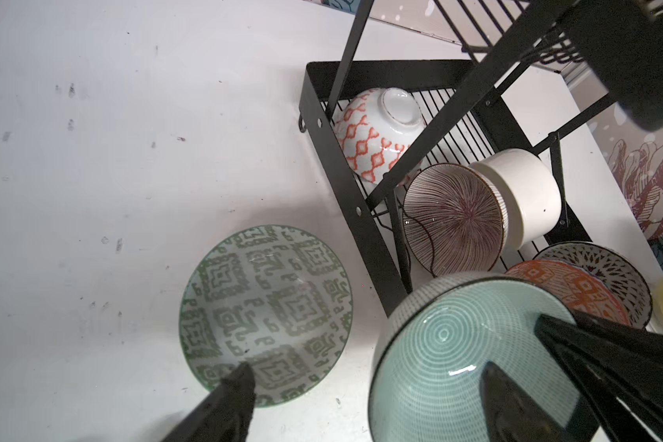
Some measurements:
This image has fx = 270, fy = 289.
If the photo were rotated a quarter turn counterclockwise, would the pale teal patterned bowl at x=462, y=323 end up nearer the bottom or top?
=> top
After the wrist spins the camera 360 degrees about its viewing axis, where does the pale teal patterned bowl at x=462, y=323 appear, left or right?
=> right
